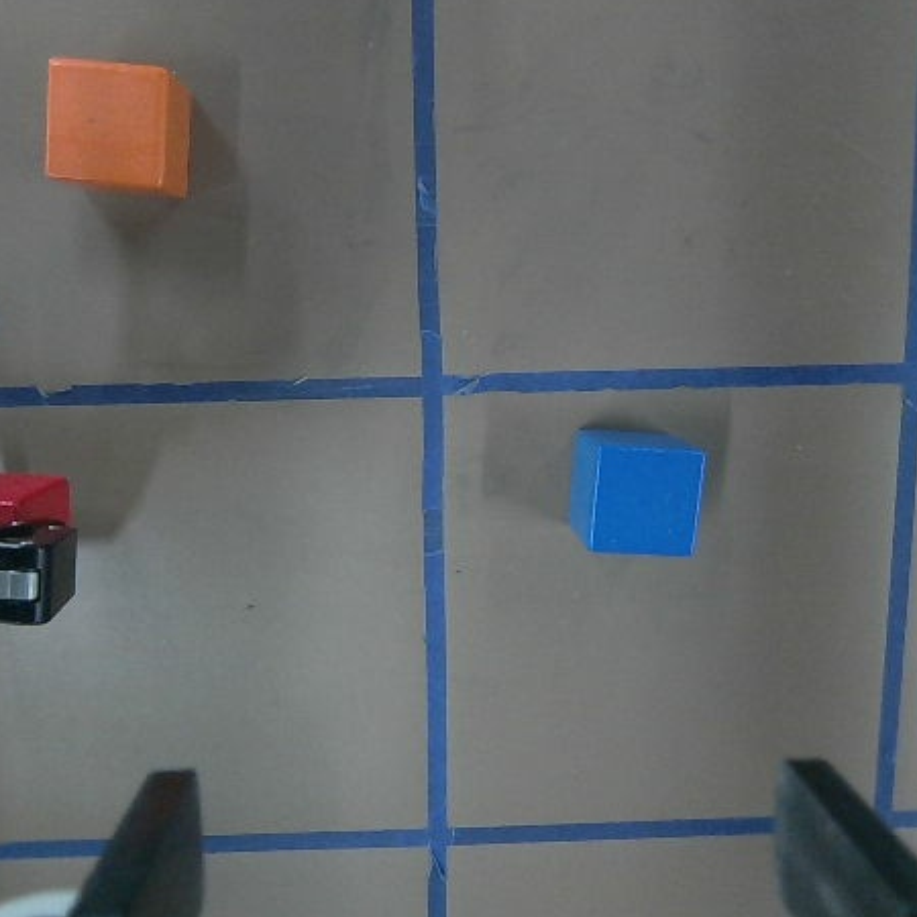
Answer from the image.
If a zoomed-in crop is centered on the red block @ x=3, y=500 and I want it on the blue block @ x=636, y=486 instead, which way do I slide the crop, right or left?
right

In top-left-origin pixel coordinates, would checking whether the y of the red block @ x=3, y=500 is below the y of the orange block @ x=115, y=117 numerically return true?
no

To crop the orange block @ x=115, y=117 out of the photo while keeping the red block @ x=3, y=500, which edge should you trim from: top or bottom?
top

Suppose a hand passes sideways just in front of the lens, blocking the blue block @ x=636, y=486 earlier than the red block @ x=3, y=500. From which side, right or left, did it enter?
right

